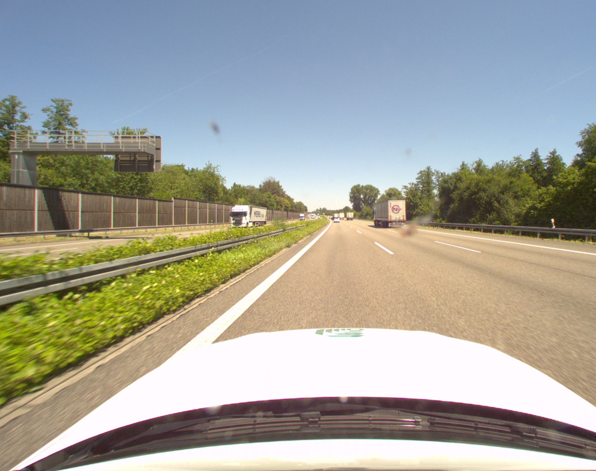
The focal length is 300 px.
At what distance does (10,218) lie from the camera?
25.2 meters

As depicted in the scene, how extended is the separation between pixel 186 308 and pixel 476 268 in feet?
24.9

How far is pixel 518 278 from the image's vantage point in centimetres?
669

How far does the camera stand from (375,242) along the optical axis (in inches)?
710

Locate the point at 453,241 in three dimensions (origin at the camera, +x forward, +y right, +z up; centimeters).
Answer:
(1714, 946, -38)

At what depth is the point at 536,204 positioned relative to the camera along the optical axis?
71.8ft

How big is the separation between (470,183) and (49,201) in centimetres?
4174

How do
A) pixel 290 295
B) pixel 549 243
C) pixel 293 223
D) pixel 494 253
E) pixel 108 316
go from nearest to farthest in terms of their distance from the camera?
pixel 108 316, pixel 290 295, pixel 494 253, pixel 549 243, pixel 293 223

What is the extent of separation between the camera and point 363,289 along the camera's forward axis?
632cm

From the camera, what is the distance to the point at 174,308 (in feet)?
17.8

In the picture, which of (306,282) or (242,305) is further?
(306,282)

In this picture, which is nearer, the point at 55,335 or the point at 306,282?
the point at 55,335

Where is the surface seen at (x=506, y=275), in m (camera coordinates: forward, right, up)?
(7.12, 5.38, -1.02)

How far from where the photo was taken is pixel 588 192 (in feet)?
56.8

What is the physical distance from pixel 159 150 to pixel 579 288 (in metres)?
28.3

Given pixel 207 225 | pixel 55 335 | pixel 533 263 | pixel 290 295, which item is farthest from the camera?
pixel 207 225

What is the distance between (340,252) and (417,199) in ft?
175

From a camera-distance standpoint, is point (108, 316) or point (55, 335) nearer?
point (55, 335)

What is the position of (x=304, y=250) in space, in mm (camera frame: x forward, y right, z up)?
(14825, 401, -700)

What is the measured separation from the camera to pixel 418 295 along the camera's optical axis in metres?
5.66

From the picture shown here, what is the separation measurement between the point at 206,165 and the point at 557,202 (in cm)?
5787

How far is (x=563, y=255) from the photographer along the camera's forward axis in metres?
10.1

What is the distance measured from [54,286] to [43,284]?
132mm
